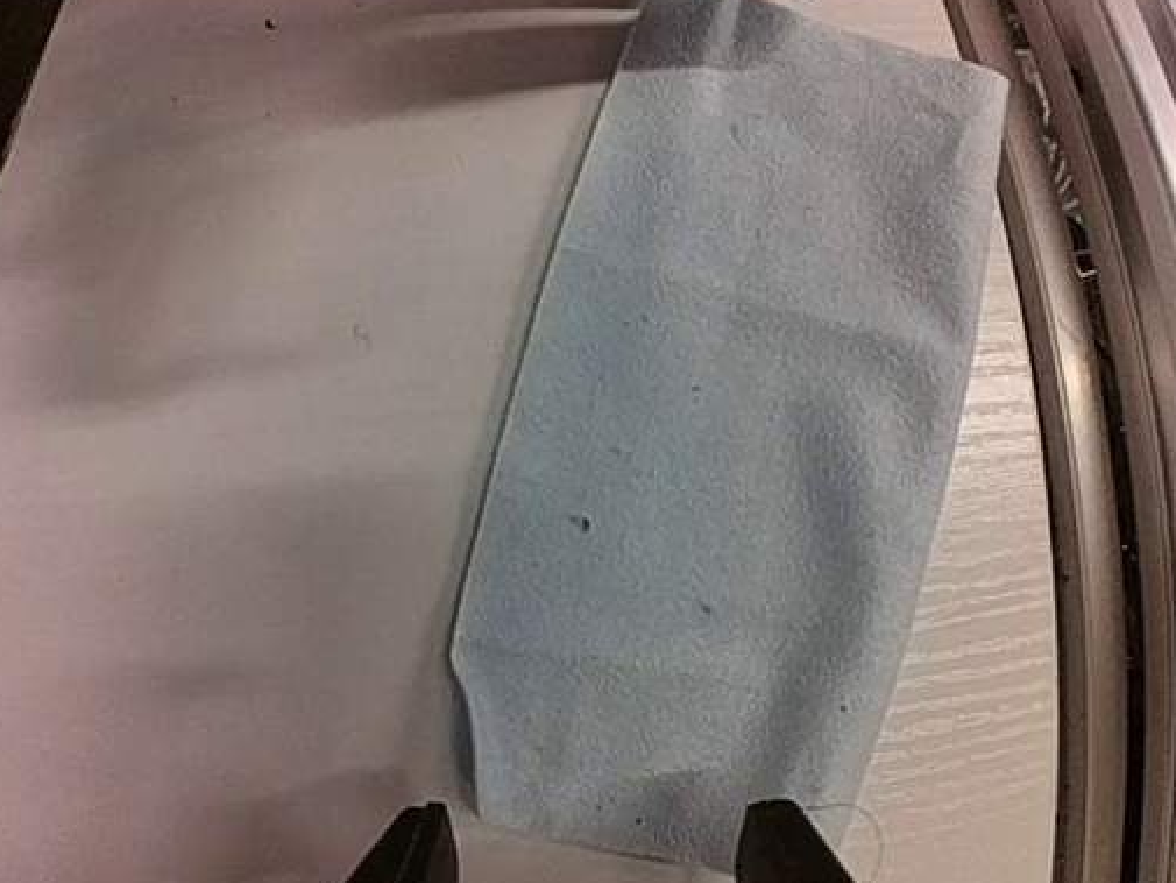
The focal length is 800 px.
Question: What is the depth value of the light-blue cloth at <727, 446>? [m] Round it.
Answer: 0.12 m

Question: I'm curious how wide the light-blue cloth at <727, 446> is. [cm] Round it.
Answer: 7 cm

